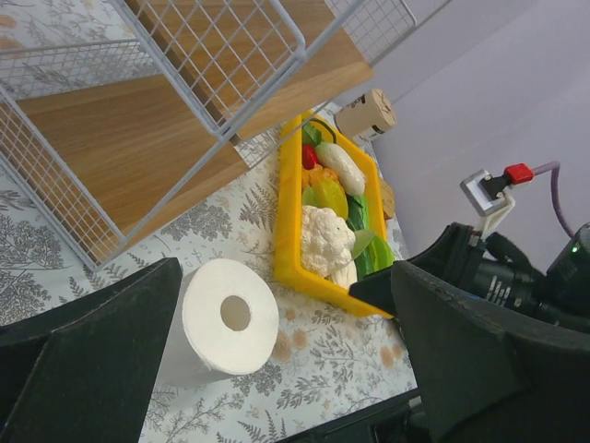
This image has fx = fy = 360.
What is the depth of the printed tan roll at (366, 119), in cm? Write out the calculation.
True size ~ 10.1 cm
Edge pixels: (354, 101), (377, 135)
Size in the image = sqrt((377 - 354)**2 + (135 - 101)**2) = 41 px
Depth = focal length * true size / size in the image = 360 * 10.1 / 41 = 88.7 cm
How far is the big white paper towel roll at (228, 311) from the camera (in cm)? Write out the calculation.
True size ~ 11.4 cm
Edge pixels: (210, 381), (241, 263)
Size in the image = sqrt((241 - 210)**2 + (381 - 263)**2) = 122 px
Depth = focal length * true size / size in the image = 360 * 11.4 / 122 = 33.6 cm
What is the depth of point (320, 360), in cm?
53.7
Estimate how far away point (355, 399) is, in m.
0.555
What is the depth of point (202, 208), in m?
0.502
